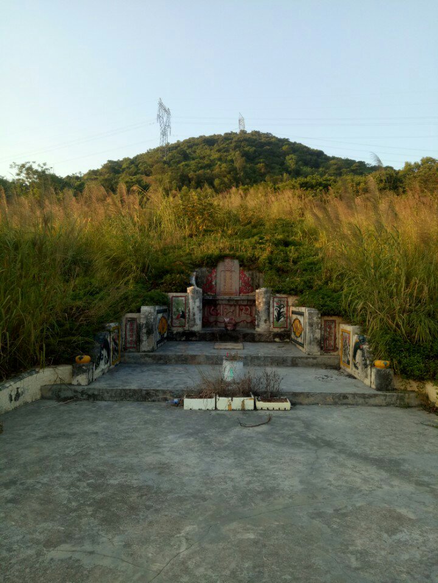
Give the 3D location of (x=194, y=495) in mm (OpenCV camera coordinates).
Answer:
(-148, 1260, 2498)

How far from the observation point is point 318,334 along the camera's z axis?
21.6ft

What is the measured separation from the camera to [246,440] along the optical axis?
346 centimetres

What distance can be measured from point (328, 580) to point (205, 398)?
2675 mm

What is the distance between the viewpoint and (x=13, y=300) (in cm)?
424

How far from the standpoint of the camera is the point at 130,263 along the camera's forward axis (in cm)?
818

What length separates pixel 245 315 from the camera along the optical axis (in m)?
9.30

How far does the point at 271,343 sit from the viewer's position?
7918mm

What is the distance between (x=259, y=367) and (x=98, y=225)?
4559 mm

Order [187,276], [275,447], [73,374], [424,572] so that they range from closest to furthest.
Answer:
[424,572], [275,447], [73,374], [187,276]

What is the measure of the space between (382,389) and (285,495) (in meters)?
2.72

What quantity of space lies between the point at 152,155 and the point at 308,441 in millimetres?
32984

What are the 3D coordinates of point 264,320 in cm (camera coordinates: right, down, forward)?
(95, 60, 841)

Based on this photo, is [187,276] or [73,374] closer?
[73,374]

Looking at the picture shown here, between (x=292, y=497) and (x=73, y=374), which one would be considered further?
(x=73, y=374)

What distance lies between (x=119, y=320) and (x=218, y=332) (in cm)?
228

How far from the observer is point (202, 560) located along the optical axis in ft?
6.18

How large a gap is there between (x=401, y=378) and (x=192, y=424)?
2581 millimetres

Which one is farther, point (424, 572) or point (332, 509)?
point (332, 509)

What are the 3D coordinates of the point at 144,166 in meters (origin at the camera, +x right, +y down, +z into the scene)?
(-4.65, -7.84, 25.31)

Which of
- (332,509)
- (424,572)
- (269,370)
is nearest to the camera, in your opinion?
(424,572)

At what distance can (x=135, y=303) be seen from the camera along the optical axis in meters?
6.97

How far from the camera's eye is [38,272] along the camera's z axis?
188 inches
